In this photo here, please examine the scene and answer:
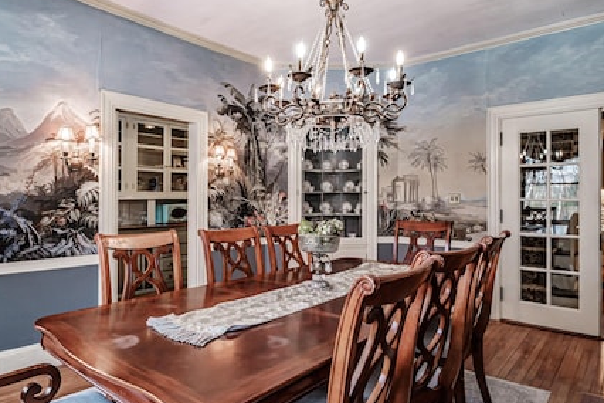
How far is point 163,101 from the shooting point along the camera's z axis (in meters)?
3.63

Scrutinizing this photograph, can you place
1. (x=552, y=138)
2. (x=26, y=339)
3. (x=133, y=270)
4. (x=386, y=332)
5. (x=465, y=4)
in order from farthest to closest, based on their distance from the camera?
(x=552, y=138) > (x=465, y=4) > (x=26, y=339) > (x=133, y=270) > (x=386, y=332)

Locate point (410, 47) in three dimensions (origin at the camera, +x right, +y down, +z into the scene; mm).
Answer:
(1113, -1599, 4276)

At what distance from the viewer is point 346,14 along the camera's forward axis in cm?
348

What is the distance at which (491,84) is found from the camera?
4.17 metres

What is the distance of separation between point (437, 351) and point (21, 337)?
9.00 ft

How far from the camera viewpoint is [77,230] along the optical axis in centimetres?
305

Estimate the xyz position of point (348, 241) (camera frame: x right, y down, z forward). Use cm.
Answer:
(54, 48, 494)

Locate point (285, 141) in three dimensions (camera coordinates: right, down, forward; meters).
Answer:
(-0.21, -0.73, 4.89)

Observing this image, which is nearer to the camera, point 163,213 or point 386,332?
point 386,332

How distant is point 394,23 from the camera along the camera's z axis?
3.67 meters

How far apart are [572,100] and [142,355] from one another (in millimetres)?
4084

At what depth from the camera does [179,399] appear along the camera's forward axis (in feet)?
3.40

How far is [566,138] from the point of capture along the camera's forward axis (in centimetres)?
388

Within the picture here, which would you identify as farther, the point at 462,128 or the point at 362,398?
the point at 462,128

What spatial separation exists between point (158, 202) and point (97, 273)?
81.6 inches

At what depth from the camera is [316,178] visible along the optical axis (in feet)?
17.1

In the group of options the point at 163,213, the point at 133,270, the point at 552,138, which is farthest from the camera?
the point at 163,213

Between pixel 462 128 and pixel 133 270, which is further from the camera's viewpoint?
pixel 462 128

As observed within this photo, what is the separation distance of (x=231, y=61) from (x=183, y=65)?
651 millimetres

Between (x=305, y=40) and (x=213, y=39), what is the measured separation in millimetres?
911

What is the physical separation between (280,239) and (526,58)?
9.79 feet

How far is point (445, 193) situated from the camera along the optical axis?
4.45 metres
